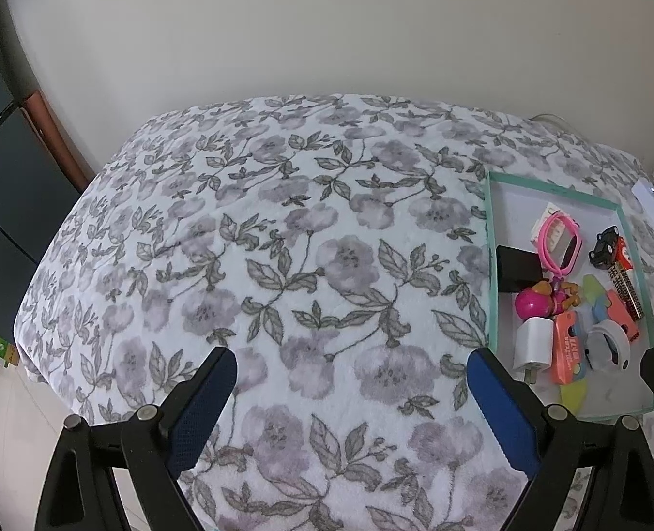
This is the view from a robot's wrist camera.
Depth check: which is nearer the camera, pixel [364, 278] or pixel [313, 223]?
=> Pixel [364, 278] is the nearer one.
Guess how far pixel [399, 68] is from the lens. Use mm.
=> The camera is 467 mm from pixel [399, 68].
Please tell me the depth of pixel [401, 401] as seen from the camera. Use mm.
=> Its depth is about 234 mm.
From the camera, how far is pixel [527, 90] (mm)?
=> Around 399 mm.
